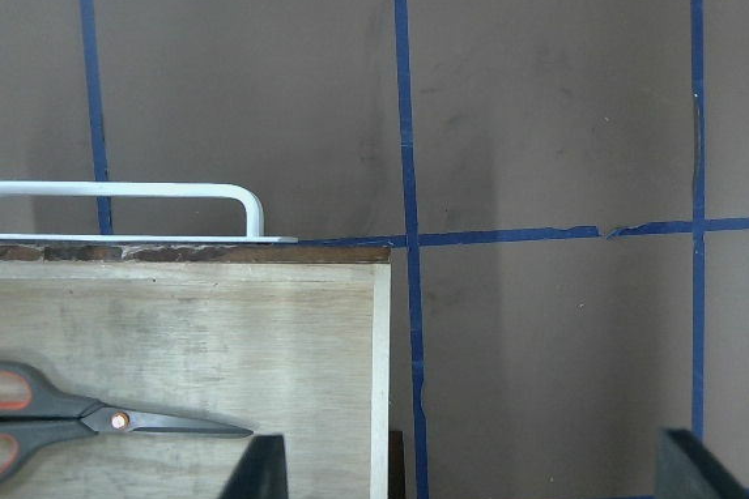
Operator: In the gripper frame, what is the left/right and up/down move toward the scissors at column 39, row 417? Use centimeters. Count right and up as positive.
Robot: [-24.2, -7.7]
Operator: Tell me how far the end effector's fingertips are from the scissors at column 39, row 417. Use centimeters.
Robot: 32.1
